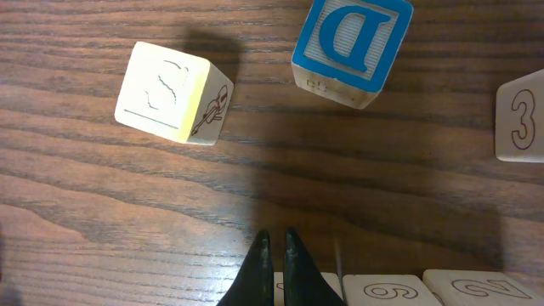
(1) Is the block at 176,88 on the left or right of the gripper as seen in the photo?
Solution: left
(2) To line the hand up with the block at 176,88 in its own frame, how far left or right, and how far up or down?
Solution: 0.032 m left / 0.051 m up
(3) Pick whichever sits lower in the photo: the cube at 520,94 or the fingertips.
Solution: The fingertips
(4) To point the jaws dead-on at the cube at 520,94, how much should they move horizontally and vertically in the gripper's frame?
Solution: 0.086 m right / 0.050 m up
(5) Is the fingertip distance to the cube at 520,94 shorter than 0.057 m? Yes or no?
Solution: No
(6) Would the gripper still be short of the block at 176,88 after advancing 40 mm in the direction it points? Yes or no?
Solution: No
